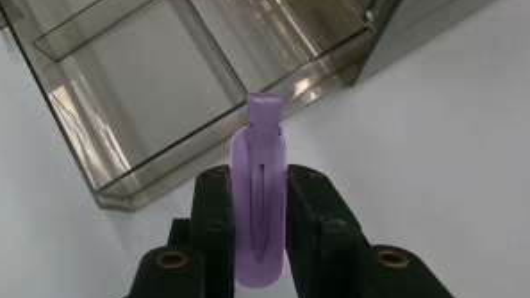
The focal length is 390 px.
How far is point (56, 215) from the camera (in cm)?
16.3
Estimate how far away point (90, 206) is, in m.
0.16
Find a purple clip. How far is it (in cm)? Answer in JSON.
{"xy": [257, 147], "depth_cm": 8.8}
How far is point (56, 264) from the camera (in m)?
0.16
